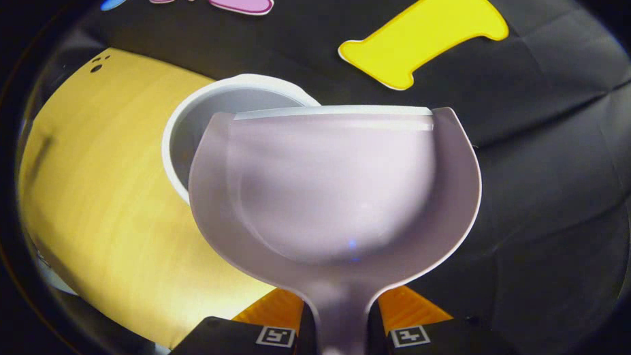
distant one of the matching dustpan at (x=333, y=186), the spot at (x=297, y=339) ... the matching dustpan at (x=333, y=186)
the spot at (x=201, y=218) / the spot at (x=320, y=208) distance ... 3 inches
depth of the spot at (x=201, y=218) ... 5 inches
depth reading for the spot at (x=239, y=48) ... 16 inches
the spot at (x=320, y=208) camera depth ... 6 inches
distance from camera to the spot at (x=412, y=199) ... 6 inches
